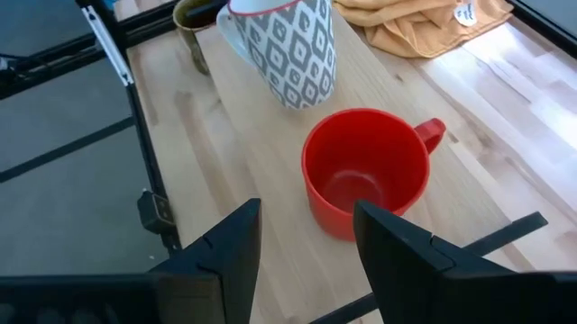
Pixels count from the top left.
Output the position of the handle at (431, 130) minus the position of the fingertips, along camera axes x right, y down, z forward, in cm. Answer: (9.8, -4.2, 11.2)
